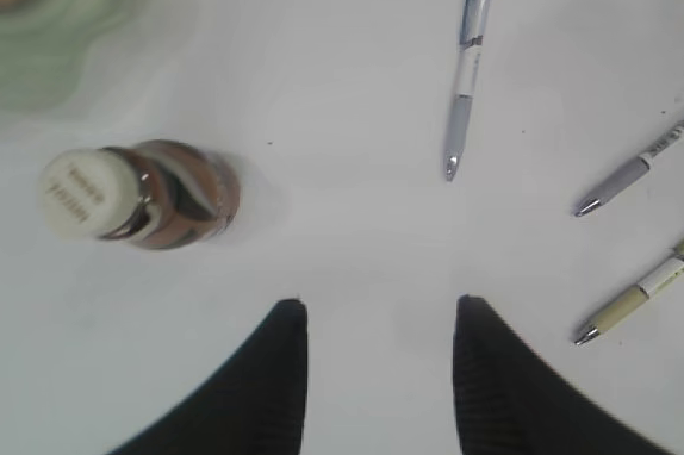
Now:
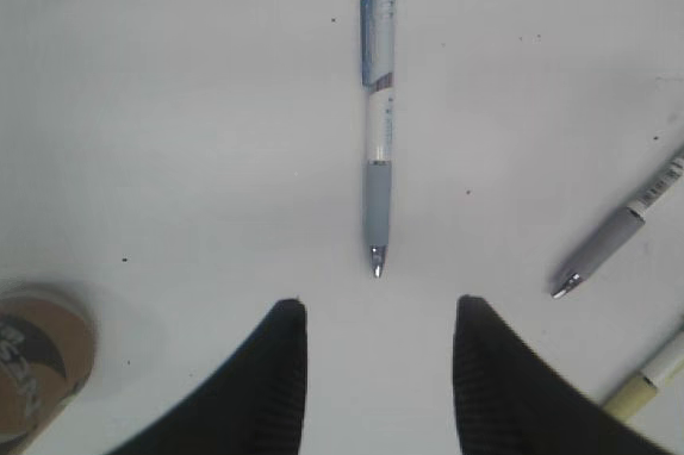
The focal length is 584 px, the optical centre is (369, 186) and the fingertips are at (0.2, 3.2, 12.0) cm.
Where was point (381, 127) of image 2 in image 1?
[469, 72]
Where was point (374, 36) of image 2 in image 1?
[473, 10]
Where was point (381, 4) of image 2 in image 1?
out of view
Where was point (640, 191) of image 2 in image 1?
[650, 146]
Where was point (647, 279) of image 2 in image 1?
[648, 214]
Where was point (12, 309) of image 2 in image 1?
[187, 158]
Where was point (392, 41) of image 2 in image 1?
[486, 14]
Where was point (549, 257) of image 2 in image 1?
[577, 188]
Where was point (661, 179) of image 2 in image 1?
[665, 139]
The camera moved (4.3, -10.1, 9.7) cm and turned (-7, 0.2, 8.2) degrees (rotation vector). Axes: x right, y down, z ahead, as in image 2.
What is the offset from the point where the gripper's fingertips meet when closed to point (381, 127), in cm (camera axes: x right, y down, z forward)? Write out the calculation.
Same point in image 1: (469, 72)
Lens distortion: small
Corrected for the turn = (469, 72) rotated by (7, -0.2, -8.2) degrees = (447, -18)
Shift in y = -18 − 127 = -145 px
Pixels from centre = -18 − 186 = -204 px
Depth = (focal length × move down − pixels from centre × move ahead) / shift = (584 × (-10.1) − (-204) × 9.7) / (-145) = (-5898.4 − (-1978.8)) / (-145) = -3919.6 / (-145) = 27.0 cm
Right of the camera = (x − centre x) × depth / focal length = (381 − 369) × 27.0 / 584 = 0.6 cm
Down from the camera = (y − centre y) × depth / focal length = (127 − 186) × 27.0 / 584 = -2.7 cm
Offset = (right, down, depth) − fingertips = (0.6, -2.7, 27.0) − (0.2, 3.2, 12.0) = (0.4, -5.9, 15.0) cm
Between the fingers? no
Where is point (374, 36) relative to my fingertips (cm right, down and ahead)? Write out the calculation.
Same point in image 1: (473, 10)
Lens distortion: small
Corrected for the turn = (473, 10) rotated by (7, -0.2, -8.2) degrees = (443, -85)
Shift in y = -85 − 36 = -121 px
Pixels from centre = -85 − 186 = -271 px
Depth = (focal length × move down − pixels from centre × move ahead) / shift = (584 × (-10.1) − (-271) × 9.7) / (-121) = (-5898.4 − (-2628.7)) / (-121) = -3269.7 / (-121) = 27.0 cm
Right of the camera = (x − centre x) × depth / focal length = (374 − 369) × 27.0 / 584 = 0.2 cm
Down from the camera = (y − centre y) × depth / focal length = (36 − 186) × 27.0 / 584 = -6.9 cm
Offset = (right, down, depth) − fingertips = (0.2, -6.9, 27.0) − (0.2, 3.2, 12.0) = (0.0, -10.1, 15.0) cm
Between the fingers? no
